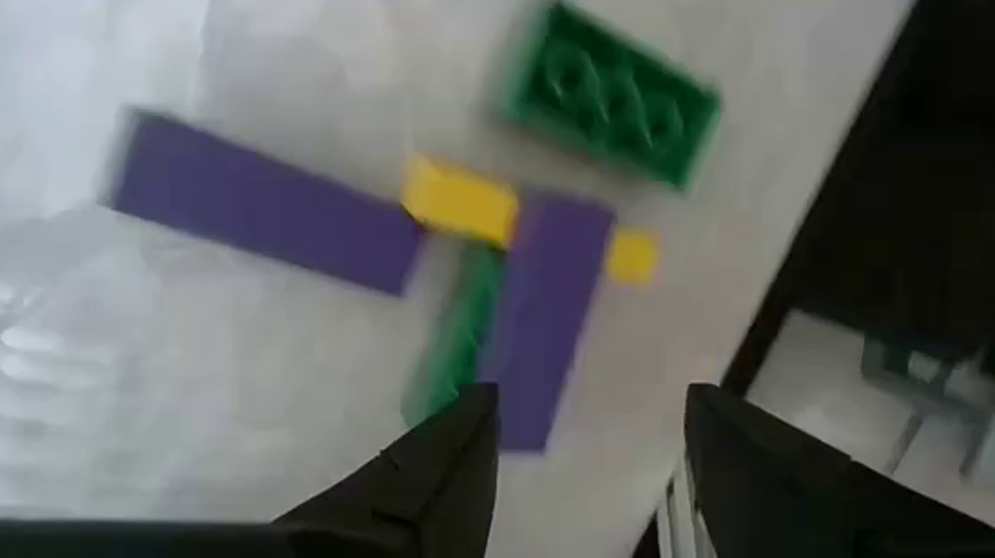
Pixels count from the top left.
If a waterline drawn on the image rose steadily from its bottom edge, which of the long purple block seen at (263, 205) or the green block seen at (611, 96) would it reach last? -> The green block.
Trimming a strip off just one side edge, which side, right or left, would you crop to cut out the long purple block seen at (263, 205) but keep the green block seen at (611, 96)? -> Left.
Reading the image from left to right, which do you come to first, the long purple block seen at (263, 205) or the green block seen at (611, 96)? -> The long purple block.
